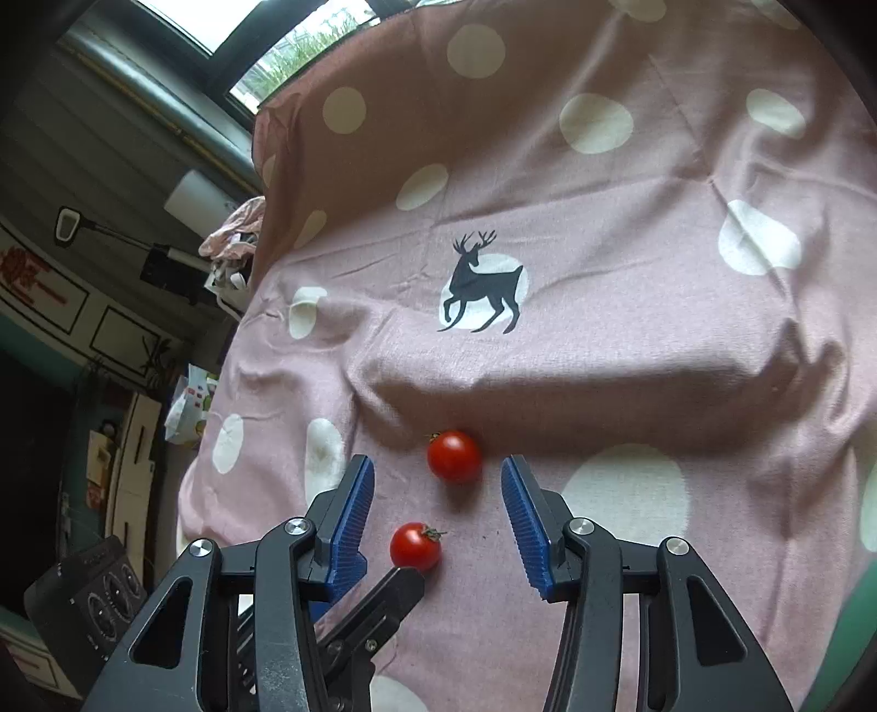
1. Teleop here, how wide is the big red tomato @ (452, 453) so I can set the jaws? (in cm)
2.8 centimeters
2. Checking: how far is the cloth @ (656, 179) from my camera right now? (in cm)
17.5 centimeters
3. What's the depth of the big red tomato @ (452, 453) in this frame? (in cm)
16.9 centimeters
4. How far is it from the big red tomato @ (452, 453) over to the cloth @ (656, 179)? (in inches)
9.3 inches
